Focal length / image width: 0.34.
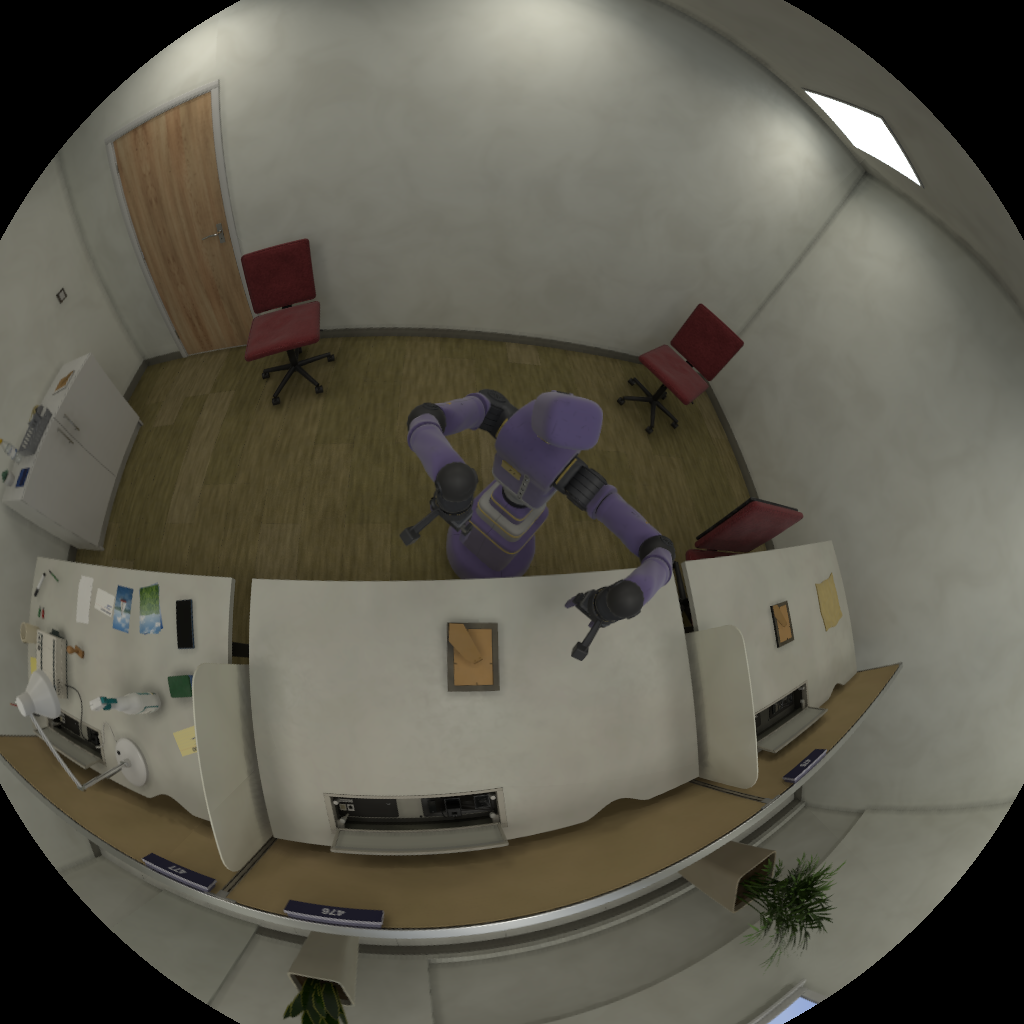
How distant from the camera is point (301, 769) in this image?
0.629 meters

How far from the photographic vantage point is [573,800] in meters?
0.750

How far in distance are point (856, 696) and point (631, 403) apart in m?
2.469

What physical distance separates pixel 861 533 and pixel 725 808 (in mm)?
1992

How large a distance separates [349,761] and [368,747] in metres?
0.072

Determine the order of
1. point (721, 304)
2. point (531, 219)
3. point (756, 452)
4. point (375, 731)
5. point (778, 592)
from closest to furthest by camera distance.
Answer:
point (375, 731)
point (778, 592)
point (531, 219)
point (721, 304)
point (756, 452)

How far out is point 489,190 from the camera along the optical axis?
1.356 metres

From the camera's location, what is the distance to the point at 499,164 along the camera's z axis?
3.953ft

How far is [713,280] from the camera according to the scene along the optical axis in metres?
1.911

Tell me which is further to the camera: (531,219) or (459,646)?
(531,219)

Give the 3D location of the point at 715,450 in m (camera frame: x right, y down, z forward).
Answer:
(1.718, -0.519, 2.577)

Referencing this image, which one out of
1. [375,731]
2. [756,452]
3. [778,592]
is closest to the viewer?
[375,731]

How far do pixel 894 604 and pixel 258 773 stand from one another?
3.146m

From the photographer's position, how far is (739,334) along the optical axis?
238.3 cm

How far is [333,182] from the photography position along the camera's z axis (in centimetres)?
111.0

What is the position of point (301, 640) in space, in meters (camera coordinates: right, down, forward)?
(-0.565, 0.345, 0.777)

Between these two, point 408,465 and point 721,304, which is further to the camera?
point 721,304

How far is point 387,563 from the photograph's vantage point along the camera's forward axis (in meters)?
1.645

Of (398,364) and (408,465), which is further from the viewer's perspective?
(398,364)

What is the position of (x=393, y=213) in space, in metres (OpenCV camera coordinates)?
(-0.677, -1.706, 1.400)

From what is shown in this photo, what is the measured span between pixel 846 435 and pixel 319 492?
3.330 metres

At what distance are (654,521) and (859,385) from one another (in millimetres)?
1808

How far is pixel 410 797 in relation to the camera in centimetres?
67.2
